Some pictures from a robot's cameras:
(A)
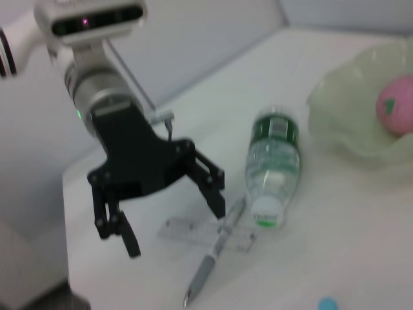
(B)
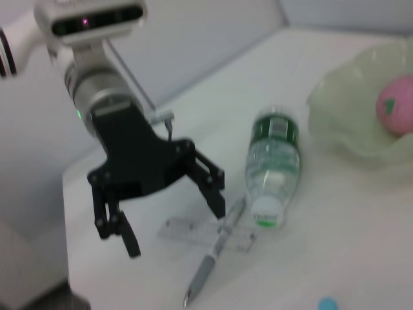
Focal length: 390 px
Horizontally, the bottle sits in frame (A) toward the right.
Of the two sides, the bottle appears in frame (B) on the right.
